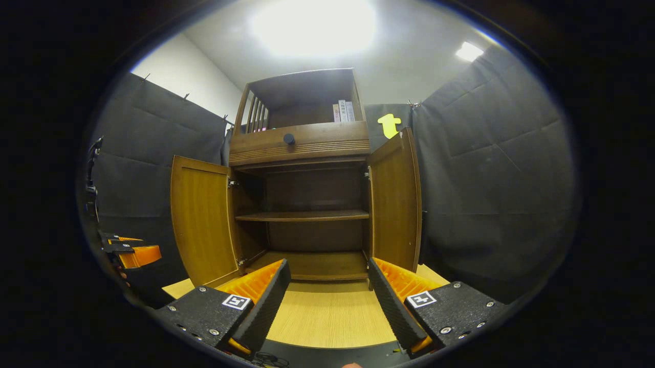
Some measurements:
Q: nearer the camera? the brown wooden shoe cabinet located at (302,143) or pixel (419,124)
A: brown wooden shoe cabinet located at (302,143)
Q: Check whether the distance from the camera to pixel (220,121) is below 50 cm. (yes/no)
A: No.
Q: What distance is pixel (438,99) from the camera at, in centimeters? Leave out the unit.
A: 80.2
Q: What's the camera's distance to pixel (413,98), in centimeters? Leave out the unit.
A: 125.5
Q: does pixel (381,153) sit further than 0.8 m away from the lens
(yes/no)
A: No.
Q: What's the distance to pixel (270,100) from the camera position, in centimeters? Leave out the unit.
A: 82.2
